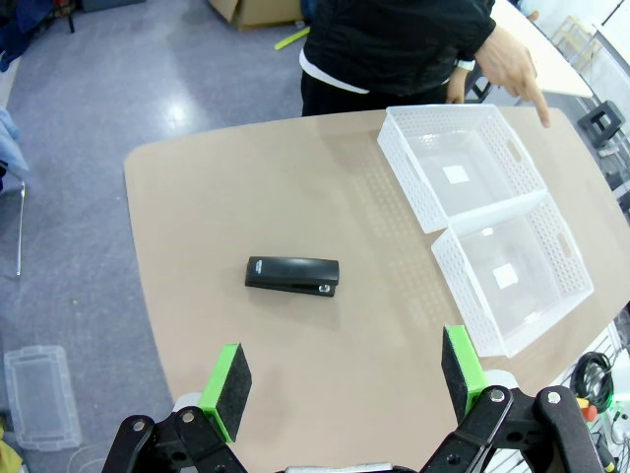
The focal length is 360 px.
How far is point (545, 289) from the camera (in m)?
0.582
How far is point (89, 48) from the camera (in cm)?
169.6
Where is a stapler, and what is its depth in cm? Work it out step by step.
Location: (292, 276)
Endpoints: (247, 269), (339, 279)
Size in the image = √((339 − 247)² + (279 − 269)²) = 93 px
Actual size ≈ 11.3 cm
Depth = focal length × actual size / size in the image = 360 × 11.3 / 93 = 43.7 cm
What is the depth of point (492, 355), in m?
0.458
